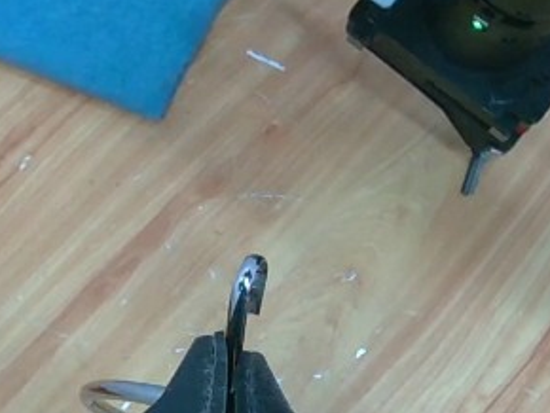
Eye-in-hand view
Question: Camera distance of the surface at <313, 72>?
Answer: 46.0 centimeters

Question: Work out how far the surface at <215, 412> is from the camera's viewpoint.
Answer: 10.2 centimeters

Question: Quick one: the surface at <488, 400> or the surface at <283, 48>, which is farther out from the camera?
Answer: the surface at <283, 48>

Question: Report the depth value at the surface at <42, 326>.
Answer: 38.7 centimeters

